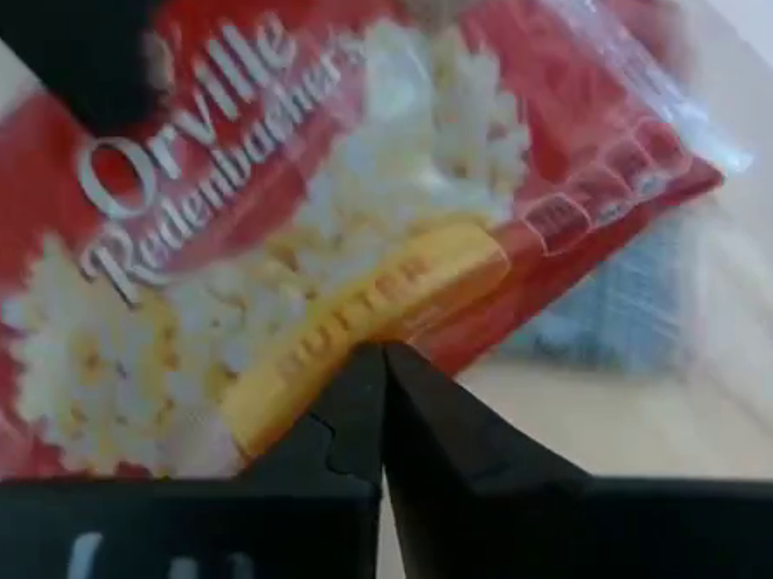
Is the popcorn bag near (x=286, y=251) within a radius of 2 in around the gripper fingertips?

Yes

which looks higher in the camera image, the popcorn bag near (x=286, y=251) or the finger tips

The popcorn bag near (x=286, y=251)

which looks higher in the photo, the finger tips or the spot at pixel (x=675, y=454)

The finger tips

